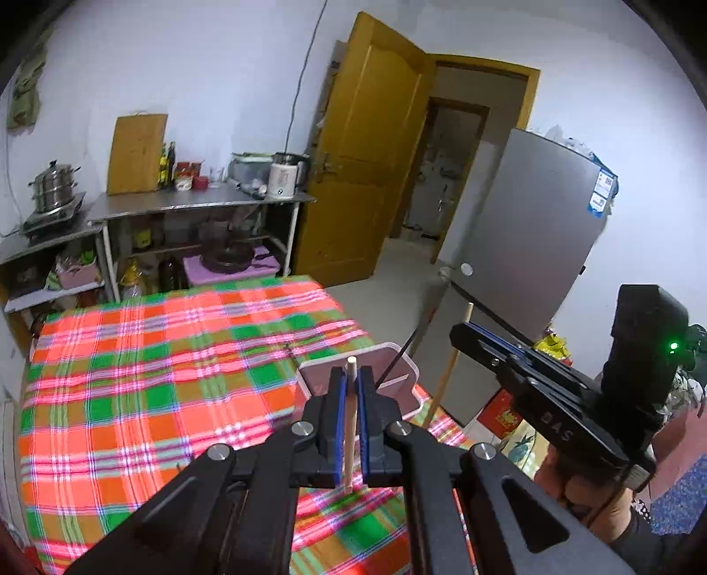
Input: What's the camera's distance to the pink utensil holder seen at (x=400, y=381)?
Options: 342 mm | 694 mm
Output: 342 mm
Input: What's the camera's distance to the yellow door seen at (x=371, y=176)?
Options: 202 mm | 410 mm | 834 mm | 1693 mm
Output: 1693 mm
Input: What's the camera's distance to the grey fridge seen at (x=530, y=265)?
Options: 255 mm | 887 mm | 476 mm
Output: 887 mm
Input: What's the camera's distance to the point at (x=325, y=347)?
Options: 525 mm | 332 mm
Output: 525 mm
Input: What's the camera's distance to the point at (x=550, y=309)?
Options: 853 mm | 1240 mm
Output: 853 mm
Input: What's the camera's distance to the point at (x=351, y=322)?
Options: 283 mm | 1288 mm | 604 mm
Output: 604 mm
